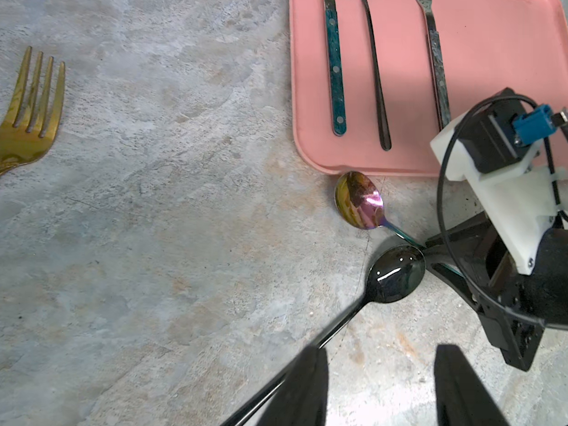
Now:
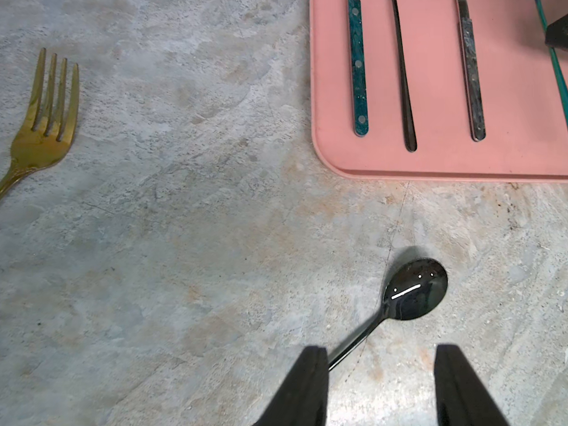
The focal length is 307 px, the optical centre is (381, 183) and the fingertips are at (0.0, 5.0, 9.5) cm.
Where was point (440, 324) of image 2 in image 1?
[416, 308]
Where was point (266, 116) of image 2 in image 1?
[249, 116]
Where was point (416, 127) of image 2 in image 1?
[390, 127]
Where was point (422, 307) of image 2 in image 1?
[403, 287]
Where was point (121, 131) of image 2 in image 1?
[105, 128]
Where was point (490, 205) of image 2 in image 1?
[459, 199]
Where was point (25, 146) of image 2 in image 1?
[5, 142]
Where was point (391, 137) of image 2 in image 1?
[367, 136]
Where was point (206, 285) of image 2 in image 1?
[191, 276]
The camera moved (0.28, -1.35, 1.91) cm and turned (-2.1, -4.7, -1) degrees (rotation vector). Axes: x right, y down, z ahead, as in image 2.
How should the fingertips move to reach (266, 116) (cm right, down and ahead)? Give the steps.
In image 1: (249, 116)
Lens distortion: small
Without the rotation = (249, 116) rotated by (2.1, 4.7, 1) degrees = (278, 104)
Shift in x = 278 − 266 = 12 px
Pixels from centre = 278 − 381 = -103 px
Depth = (focal length × move right − pixels from centre × move ahead) ÷ shift = (307 × 0.28 − (-103) × 1.91) ÷ 12 = (85.96 − (-196.73)) ÷ 12 = 282.69 ÷ 12 = 23.6 cm
Right of the camera ≈ -8.8 cm
Down from the camera ≈ -4.8 cm
Offset = (right, down, depth) − fingertips = (-8.8, -4.8, 23.6) − (0.0, 5.0, 9.5) = (-8.8, -9.8, 14.1) cm
Between the fingers? no
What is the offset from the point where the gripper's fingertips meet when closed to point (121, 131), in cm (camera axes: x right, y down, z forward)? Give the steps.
In image 1: (105, 128)
Lens distortion: small
Without the rotation = (105, 128) rotated by (2.1, 4.7, 1) degrees = (147, 116)
Shift in x = 147 − 121 = 26 px
Pixels from centre = 147 − 381 = -234 px
Depth = (focal length × move right − pixels from centre × move ahead) ÷ shift = (307 × 0.28 − (-234) × 1.91) ÷ 26 = (85.96 − (-446.94)) ÷ 26 = 532.9 ÷ 26 = 20.5 cm
Right of the camera ≈ -17.4 cm
Down from the camera ≈ -3.3 cm
Offset = (right, down, depth) − fingertips = (-17.4, -3.3, 20.5) − (0.0, 5.0, 9.5) = (-17.4, -8.3, 11.0) cm
Between the fingers? no
